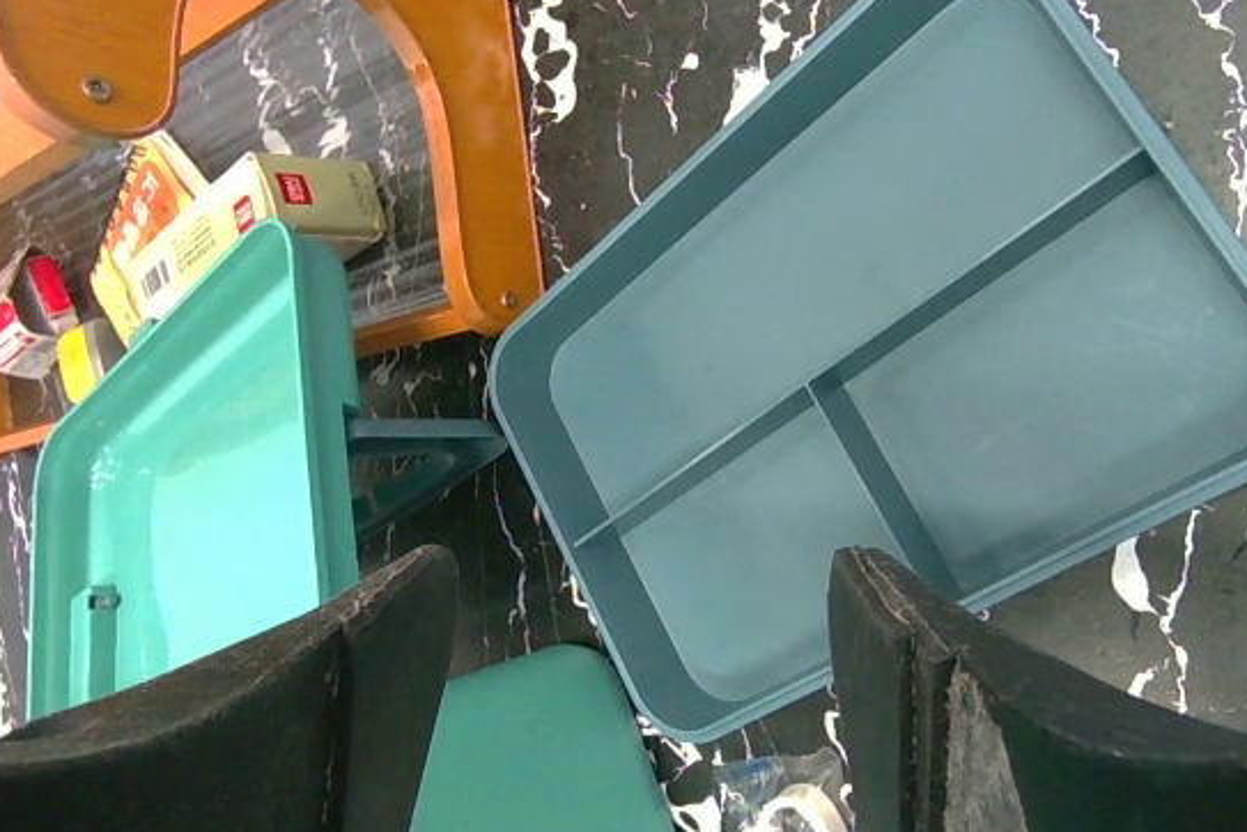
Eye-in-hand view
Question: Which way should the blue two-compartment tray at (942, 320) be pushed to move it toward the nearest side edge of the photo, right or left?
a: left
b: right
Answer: b

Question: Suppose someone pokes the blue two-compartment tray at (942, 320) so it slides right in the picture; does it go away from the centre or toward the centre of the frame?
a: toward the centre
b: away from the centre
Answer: b

